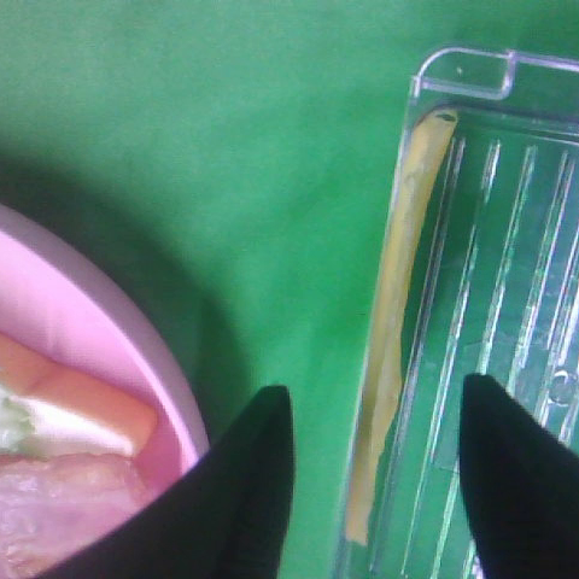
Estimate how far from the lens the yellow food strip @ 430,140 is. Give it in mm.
around 180 millimetres
